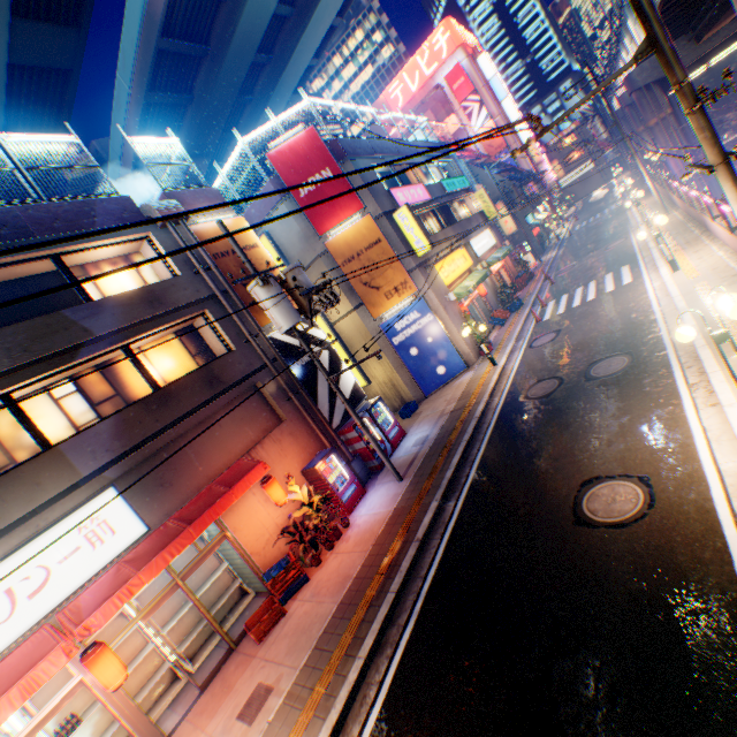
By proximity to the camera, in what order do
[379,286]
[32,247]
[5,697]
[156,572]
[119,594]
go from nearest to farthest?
[32,247] < [5,697] < [119,594] < [156,572] < [379,286]

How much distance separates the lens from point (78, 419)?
9.83 metres

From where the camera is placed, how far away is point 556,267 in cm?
2897

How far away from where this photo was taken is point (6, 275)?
9711mm

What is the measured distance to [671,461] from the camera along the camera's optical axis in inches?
273

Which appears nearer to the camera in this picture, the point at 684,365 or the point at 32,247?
the point at 32,247

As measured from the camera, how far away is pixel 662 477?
22.1 ft

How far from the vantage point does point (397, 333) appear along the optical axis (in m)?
18.1

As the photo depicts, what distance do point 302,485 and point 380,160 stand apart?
56.4ft

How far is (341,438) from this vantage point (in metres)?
14.5

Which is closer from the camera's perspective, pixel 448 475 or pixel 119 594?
pixel 119 594

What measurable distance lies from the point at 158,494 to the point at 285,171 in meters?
14.4

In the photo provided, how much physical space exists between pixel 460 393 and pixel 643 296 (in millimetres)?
7932

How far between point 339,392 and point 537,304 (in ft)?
53.6

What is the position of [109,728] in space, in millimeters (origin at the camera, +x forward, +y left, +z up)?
(8648, 6067, -8446)

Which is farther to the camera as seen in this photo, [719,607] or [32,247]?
[719,607]

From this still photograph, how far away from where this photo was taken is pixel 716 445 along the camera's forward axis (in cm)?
664

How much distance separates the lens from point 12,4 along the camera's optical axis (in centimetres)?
1678

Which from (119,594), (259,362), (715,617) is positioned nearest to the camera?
(715,617)

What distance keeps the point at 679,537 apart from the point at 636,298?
1184cm

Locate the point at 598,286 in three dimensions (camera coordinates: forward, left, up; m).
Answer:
(18.73, -11.68, 4.19)

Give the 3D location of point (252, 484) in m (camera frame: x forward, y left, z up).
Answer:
(10.37, 3.26, -3.26)

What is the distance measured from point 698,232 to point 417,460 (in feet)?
52.8
